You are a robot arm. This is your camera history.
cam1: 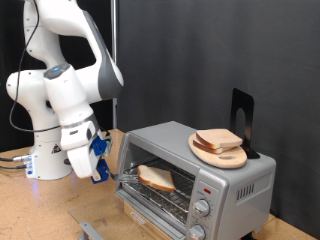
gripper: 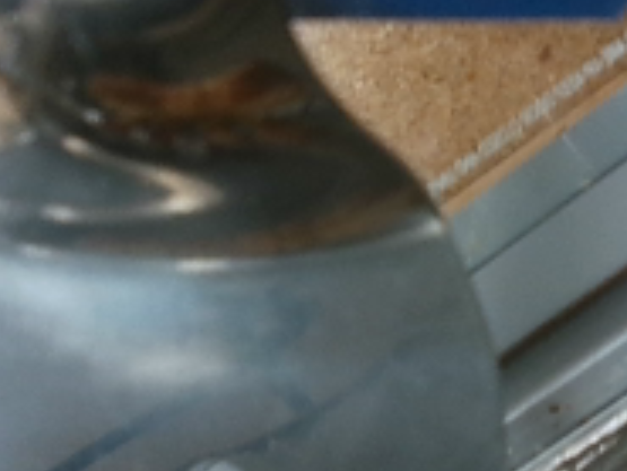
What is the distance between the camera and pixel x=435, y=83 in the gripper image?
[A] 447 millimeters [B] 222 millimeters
[B] 222 millimeters

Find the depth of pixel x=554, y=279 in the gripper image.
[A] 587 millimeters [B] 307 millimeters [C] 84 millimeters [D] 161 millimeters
[D] 161 millimeters

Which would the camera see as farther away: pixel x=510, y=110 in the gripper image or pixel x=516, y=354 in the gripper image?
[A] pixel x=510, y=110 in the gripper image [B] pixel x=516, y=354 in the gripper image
[A] pixel x=510, y=110 in the gripper image

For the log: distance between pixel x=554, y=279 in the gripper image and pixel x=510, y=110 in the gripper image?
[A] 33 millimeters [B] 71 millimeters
[B] 71 millimeters

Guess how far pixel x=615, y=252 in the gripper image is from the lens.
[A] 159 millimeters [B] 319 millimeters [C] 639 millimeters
[A] 159 millimeters

